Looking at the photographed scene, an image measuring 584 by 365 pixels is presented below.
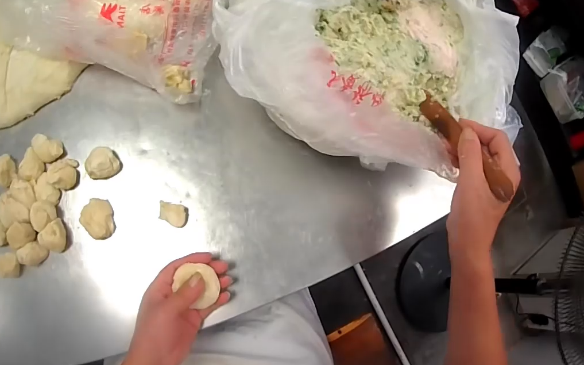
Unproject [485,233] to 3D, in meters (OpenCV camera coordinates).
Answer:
(0.186, 0.055, 0.305)

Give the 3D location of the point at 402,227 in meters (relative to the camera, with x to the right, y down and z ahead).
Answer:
(0.155, 0.066, 0.482)

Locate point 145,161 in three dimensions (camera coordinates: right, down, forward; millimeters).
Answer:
(-203, -24, 458)

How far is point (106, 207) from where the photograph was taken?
43.5cm

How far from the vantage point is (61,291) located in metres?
0.397

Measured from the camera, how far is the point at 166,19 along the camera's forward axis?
0.460 meters

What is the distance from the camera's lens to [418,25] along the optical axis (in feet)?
1.373

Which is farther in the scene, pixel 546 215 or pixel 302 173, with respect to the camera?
pixel 546 215

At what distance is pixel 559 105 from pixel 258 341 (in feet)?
5.824

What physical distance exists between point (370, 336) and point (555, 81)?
1.588m

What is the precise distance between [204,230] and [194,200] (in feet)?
0.137

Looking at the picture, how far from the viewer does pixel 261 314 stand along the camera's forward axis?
556mm

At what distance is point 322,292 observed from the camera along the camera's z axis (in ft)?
4.338

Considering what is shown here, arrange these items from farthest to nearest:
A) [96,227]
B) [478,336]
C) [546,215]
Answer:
1. [546,215]
2. [96,227]
3. [478,336]

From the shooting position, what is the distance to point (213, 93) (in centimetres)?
48.4

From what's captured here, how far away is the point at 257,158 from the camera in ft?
1.582

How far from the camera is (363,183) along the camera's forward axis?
1.609 feet

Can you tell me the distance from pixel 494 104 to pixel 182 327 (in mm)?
465

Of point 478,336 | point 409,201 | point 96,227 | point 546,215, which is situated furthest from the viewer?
point 546,215

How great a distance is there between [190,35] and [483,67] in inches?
16.53

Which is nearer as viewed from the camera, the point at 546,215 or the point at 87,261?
the point at 87,261

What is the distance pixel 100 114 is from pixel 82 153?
63 millimetres
